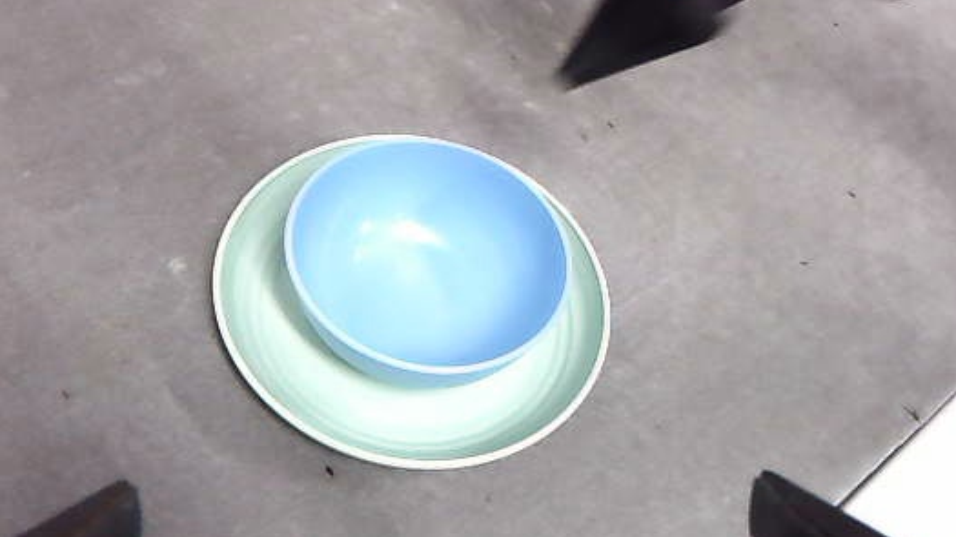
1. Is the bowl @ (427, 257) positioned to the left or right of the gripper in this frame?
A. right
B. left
B
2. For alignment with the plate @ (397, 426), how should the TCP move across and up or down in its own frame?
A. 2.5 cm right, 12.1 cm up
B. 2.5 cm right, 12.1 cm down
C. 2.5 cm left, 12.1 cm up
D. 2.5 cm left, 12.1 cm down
D
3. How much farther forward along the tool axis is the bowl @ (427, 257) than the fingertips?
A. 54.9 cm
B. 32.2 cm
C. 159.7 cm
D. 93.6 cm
B
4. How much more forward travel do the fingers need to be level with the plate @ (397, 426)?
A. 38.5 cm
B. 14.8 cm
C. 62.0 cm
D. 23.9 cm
D
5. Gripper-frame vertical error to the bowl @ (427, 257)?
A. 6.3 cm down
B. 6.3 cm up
A
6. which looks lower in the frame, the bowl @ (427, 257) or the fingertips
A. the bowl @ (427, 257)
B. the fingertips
B
